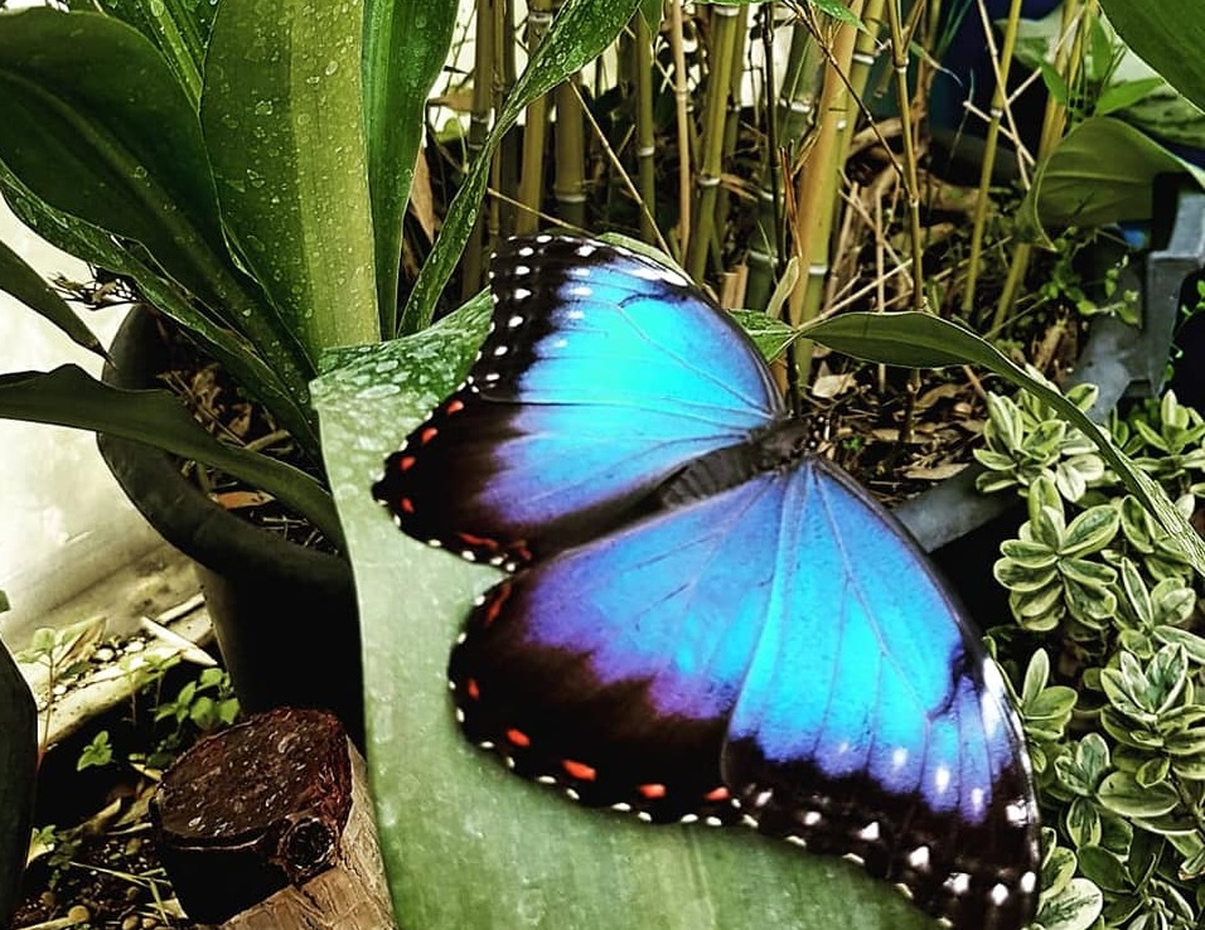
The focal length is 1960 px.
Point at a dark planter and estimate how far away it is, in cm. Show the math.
Pixel: (245, 570)
Edges: (109, 366), (358, 736)
Span in the image = sqrt((358 - 109)^2 + (736 - 366)^2) = 446 px
Real span ≈ 14.1 cm
Depth = focal length * real span / span in the image = 1960 * 14.1 / 446 = 62.0 cm
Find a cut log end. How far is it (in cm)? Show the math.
Pixel: (272, 827)
Edges: (182, 756), (391, 918)
Span in the image = sqrt((391 - 182)^2 + (918 - 756)^2) = 264 px
Real span ≈ 6.5 cm
Depth = focal length * real span / span in the image = 1960 * 6.5 / 264 = 48.3 cm
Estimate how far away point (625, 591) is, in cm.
40.6
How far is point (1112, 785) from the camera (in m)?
0.588
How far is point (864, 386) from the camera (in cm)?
73.6
